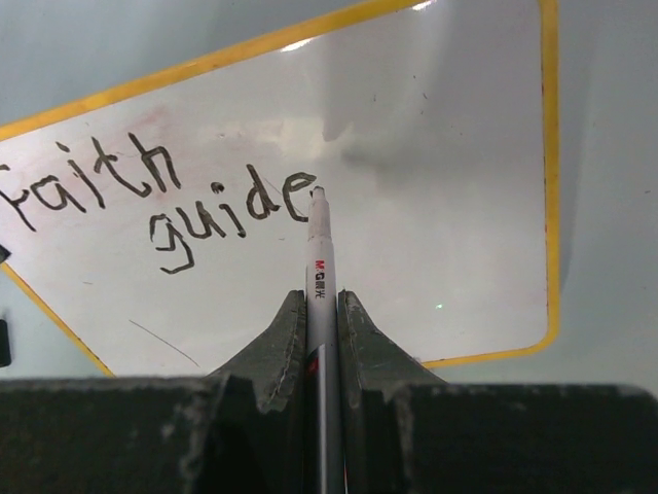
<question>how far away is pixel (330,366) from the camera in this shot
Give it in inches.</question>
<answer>The depth is 3.3 inches.</answer>
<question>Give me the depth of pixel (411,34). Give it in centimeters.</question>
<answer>Around 16.0 centimeters.</answer>
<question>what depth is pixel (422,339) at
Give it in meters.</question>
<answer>0.260 meters from the camera.</answer>
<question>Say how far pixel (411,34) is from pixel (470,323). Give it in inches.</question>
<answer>Around 6.2 inches, point to point.</answer>
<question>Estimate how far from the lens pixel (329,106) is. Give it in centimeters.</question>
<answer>That's 17.9 centimeters.</answer>
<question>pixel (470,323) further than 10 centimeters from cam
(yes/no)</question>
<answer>Yes.</answer>
